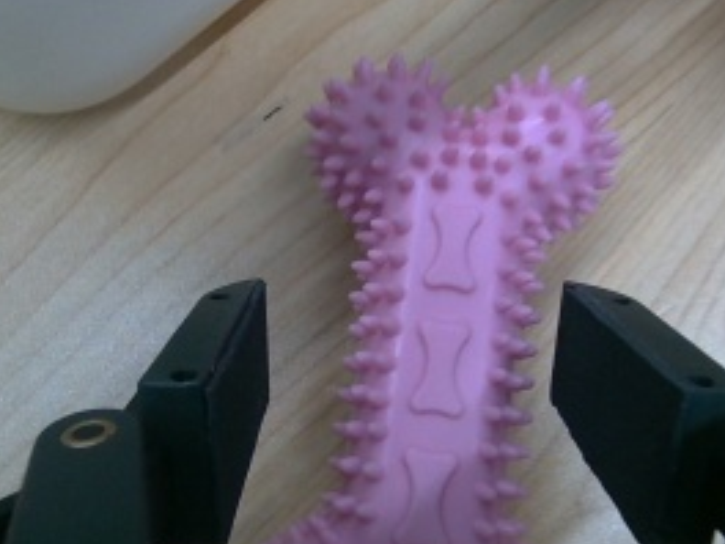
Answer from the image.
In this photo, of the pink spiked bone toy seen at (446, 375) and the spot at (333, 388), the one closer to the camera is the pink spiked bone toy seen at (446, 375).
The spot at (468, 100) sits 14.0cm from the camera.
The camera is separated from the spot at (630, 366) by 7.7cm.
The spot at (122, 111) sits 14.3cm from the camera.
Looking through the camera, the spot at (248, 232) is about 13.4cm away.
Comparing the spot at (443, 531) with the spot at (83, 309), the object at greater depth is the spot at (83, 309).
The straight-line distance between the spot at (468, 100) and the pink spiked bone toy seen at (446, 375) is 8.1cm.
